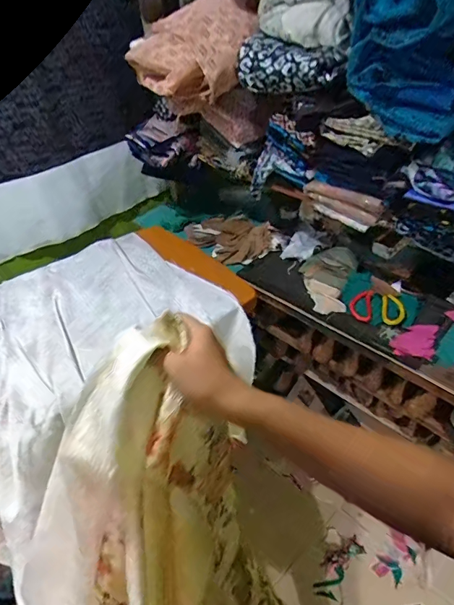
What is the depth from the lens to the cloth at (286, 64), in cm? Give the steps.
Opposite edges: (237, 62), (346, 67)
Actual span across the view: about 23.2 cm
Span in pixels = sqrt((346 - 237)^2 + (67 - 62)^2) = 109 px
Focal length: about 410 px
Distance = focal length * actual span / span in pixels = 410 * 23.2 / 109 = 87.3 cm
